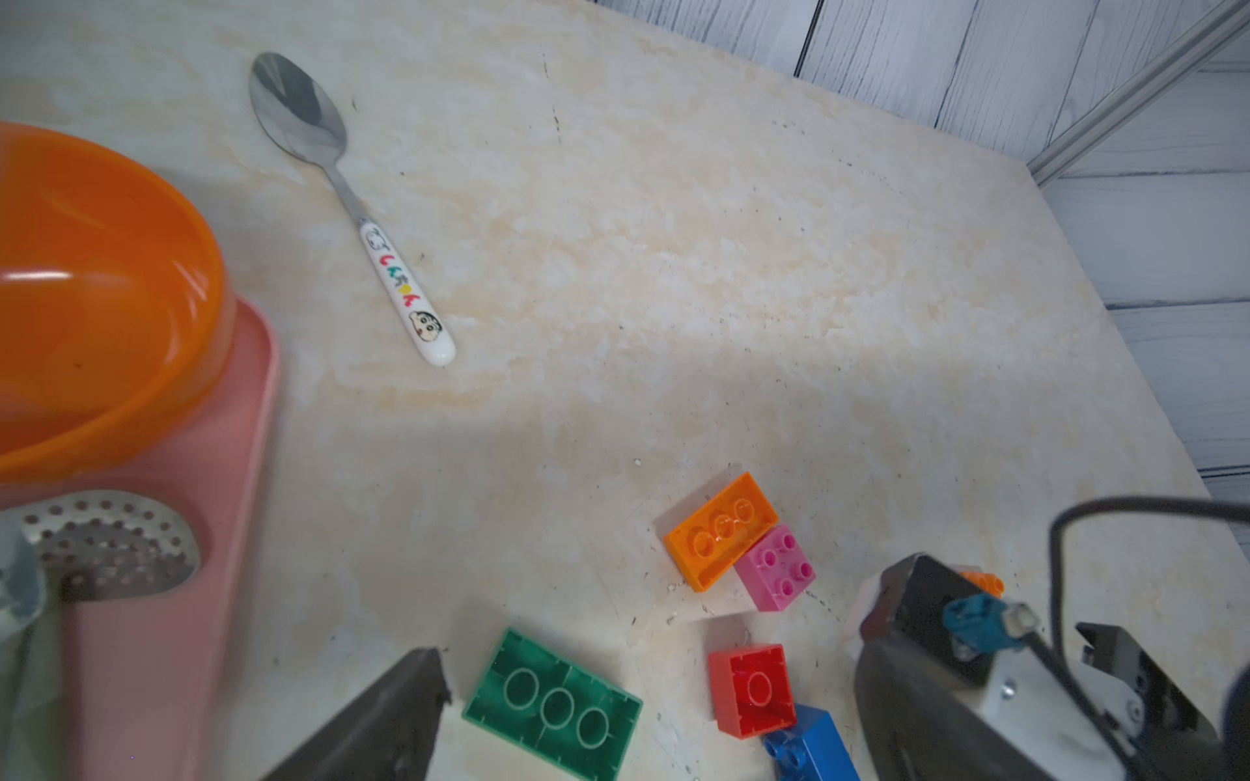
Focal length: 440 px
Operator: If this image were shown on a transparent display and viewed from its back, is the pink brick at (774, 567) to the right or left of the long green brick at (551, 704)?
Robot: left
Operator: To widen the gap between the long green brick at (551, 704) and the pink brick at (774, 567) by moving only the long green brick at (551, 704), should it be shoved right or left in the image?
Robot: left
